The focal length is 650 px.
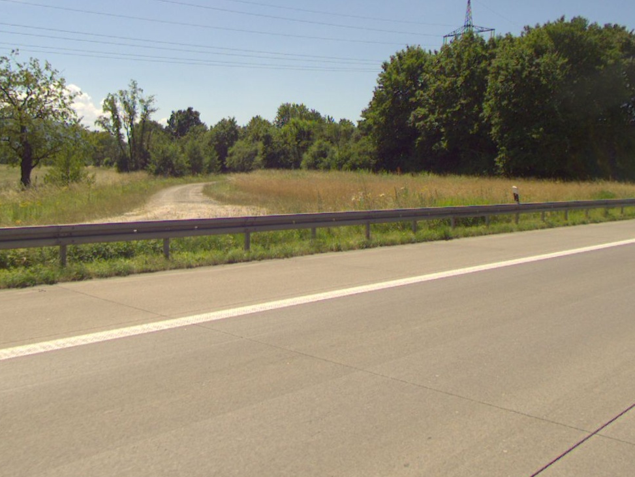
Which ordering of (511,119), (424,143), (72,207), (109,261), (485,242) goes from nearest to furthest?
(109,261)
(485,242)
(72,207)
(511,119)
(424,143)

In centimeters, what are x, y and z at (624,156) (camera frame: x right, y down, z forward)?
(2747, -741, 6477)

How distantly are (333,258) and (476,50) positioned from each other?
66071 mm

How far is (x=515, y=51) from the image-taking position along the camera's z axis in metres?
64.5

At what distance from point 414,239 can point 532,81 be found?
51577mm

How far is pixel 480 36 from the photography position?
2958 inches

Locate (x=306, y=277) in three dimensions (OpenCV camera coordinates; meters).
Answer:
(-0.20, 0.54, 9.78)

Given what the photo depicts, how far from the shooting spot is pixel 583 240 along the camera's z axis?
16.5 m

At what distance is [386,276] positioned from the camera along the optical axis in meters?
9.95

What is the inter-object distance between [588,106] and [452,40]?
60.7 ft

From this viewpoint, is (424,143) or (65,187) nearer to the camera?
(65,187)

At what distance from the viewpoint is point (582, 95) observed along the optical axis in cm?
6094

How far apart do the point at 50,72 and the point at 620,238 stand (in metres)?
35.3

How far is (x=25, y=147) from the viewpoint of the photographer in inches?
1565

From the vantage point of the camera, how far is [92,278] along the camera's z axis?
9105 mm

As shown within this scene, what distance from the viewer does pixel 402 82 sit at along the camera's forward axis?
3189 inches

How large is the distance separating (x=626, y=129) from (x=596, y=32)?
8686 mm

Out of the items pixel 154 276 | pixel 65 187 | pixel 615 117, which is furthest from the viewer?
pixel 615 117

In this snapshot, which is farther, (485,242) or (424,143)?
(424,143)

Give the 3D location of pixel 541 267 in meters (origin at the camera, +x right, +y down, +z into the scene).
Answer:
(3.58, 0.42, 11.56)

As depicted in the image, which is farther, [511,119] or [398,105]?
[398,105]

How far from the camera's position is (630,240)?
1657 centimetres

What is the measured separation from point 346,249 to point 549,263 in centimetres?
360
